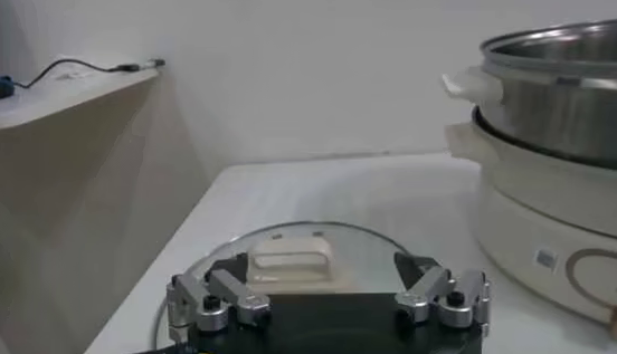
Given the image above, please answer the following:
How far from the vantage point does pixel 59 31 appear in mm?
683

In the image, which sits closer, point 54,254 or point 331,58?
point 331,58

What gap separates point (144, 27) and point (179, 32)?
6.7 centimetres

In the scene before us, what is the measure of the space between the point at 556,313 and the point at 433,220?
180 millimetres

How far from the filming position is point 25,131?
2.536 ft

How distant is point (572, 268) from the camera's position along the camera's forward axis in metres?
0.303

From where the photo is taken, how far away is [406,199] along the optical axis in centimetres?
54.7

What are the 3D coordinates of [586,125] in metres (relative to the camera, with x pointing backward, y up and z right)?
(-0.260, 0.036, 0.197)

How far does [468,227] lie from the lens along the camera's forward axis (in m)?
0.467

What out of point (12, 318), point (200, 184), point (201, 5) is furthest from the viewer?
point (12, 318)

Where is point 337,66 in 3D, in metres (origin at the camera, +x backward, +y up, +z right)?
(-0.654, 0.197, 0.051)

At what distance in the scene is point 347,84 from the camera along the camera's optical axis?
26.19 inches

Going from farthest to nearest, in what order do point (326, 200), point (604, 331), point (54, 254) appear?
point (54, 254) → point (326, 200) → point (604, 331)

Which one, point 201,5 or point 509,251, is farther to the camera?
point 201,5

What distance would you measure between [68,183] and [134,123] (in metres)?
0.238

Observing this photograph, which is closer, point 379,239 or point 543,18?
point 379,239

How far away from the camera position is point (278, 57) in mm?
659

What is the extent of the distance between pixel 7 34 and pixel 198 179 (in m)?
0.459

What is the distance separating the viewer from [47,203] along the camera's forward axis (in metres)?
0.845

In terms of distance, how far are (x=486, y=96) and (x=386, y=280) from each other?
207 mm

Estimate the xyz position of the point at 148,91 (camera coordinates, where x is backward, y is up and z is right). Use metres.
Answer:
(-0.710, 0.168, -0.315)

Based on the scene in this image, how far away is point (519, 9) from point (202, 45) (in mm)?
536

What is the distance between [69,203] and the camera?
32.99 inches
